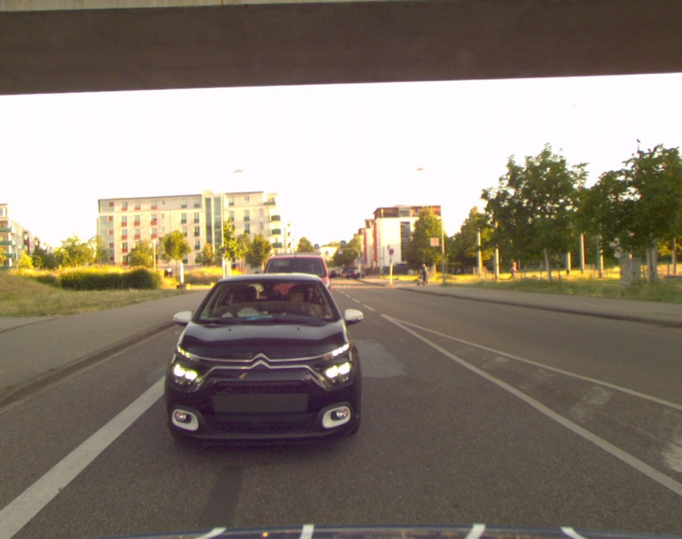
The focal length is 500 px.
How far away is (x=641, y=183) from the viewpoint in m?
20.6

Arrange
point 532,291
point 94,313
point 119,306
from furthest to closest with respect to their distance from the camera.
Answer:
point 532,291 → point 119,306 → point 94,313

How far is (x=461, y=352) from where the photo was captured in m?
9.50

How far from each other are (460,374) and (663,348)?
16.3 ft

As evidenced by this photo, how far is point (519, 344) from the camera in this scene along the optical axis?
34.4ft

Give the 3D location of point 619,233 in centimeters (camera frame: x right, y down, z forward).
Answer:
(1122, -144, 2126)

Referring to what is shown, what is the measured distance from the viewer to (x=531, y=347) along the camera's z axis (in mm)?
10264

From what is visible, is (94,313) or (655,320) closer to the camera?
(655,320)

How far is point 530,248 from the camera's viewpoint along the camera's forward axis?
97.8 ft

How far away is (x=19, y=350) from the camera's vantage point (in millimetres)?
9280

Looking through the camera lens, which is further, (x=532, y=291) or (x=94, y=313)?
(x=532, y=291)

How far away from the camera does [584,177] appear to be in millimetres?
26651

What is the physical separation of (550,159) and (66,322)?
87.1ft

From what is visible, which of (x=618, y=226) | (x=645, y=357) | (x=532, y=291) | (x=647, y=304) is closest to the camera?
(x=645, y=357)

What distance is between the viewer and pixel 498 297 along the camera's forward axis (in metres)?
23.1

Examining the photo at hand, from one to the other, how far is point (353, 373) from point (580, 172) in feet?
86.3

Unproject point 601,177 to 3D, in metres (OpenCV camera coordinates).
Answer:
(10.31, -3.66, 20.83)

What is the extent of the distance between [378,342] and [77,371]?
5821 millimetres

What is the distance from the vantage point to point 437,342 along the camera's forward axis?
10676 mm

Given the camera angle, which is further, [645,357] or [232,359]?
[645,357]

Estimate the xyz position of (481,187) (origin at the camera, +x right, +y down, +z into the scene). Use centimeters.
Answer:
(773, -453, 2862)

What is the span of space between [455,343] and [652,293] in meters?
13.9

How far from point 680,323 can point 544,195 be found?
589 inches
